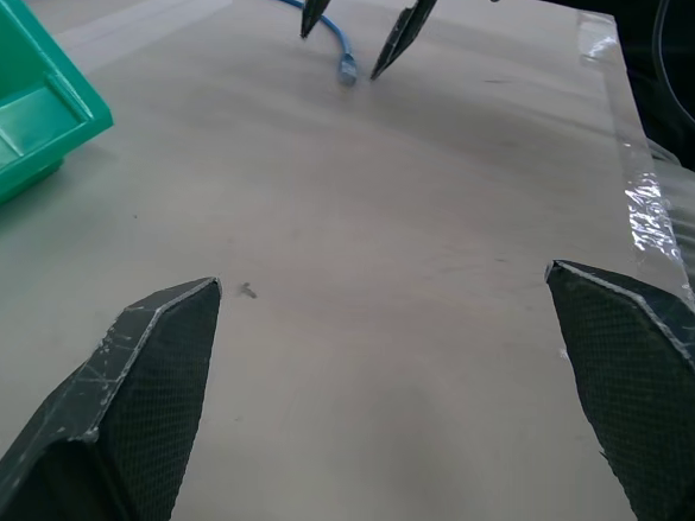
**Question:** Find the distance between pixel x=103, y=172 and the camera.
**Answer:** 0.211 metres.

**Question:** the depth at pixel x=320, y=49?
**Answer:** 0.343 metres.

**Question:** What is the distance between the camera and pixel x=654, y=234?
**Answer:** 0.226 metres.

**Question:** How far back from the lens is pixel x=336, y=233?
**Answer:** 0.196 metres.

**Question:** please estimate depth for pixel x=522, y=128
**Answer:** 0.292 metres.

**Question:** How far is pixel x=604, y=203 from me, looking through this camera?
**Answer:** 0.240 metres.

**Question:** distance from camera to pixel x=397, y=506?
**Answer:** 0.113 metres.

